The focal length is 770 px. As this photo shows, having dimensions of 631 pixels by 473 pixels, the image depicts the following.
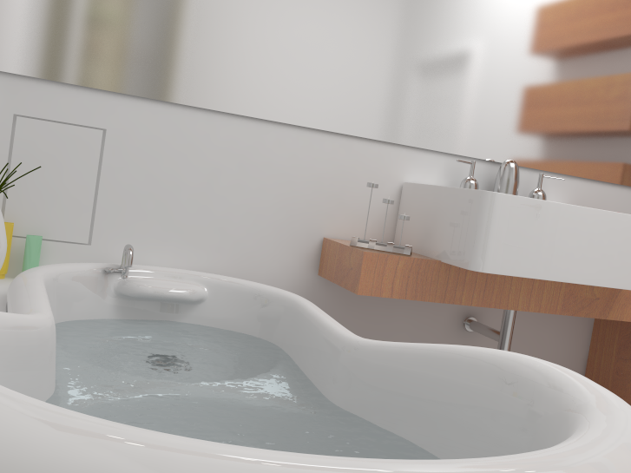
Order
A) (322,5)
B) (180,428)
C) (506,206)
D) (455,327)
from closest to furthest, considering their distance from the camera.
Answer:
(180,428) → (506,206) → (322,5) → (455,327)

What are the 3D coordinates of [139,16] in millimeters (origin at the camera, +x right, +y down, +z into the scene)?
(-497, -624, 2215)

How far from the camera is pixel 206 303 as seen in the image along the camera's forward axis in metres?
2.21

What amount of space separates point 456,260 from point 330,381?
0.66 meters

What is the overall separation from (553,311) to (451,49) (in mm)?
912

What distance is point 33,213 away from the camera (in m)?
2.20

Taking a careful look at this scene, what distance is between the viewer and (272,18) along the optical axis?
2.33m

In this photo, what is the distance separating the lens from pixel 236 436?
1.29m

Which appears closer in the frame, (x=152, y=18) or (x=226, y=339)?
(x=226, y=339)

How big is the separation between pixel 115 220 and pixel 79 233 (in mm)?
103

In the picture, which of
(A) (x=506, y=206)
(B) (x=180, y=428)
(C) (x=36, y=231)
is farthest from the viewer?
(C) (x=36, y=231)

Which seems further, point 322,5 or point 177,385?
point 322,5

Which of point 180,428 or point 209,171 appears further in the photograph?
point 209,171

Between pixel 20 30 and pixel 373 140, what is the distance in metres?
1.07

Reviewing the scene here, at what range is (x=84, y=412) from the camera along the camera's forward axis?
4.34ft

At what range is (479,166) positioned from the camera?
2.61m

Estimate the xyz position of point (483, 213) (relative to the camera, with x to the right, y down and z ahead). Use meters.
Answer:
(0.45, -0.06, 2.03)

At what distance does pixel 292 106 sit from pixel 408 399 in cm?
122

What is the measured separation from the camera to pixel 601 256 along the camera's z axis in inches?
84.5

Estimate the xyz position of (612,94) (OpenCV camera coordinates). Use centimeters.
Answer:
(108, -52, 273)

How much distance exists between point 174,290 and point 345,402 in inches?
30.2

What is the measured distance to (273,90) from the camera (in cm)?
235

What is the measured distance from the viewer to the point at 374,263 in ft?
7.01
